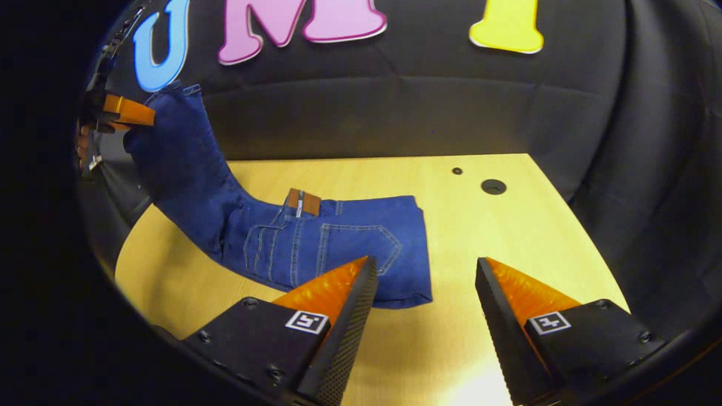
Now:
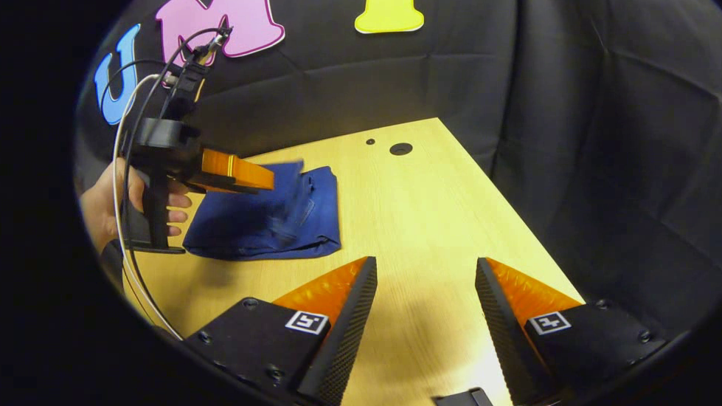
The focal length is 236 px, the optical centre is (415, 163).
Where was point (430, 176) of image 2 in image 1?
[528, 226]
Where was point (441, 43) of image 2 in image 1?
[552, 73]
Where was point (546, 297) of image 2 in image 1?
on the gripper
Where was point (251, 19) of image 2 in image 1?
[346, 0]
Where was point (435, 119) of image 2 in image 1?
[525, 155]
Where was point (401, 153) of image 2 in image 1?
[495, 192]
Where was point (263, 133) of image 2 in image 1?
[333, 138]
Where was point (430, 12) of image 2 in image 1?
[549, 35]
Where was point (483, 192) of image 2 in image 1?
[580, 251]
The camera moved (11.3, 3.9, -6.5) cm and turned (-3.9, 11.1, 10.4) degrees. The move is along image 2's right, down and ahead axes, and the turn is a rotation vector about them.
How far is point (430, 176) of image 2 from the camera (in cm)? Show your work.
Match in image 1: (528, 226)
Lens distortion: too large to triangulate
Estimated depth: about 48.6 cm
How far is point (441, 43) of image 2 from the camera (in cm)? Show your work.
Match in image 1: (552, 73)
Lens distortion: too large to triangulate
Estimated depth: about 52.8 cm
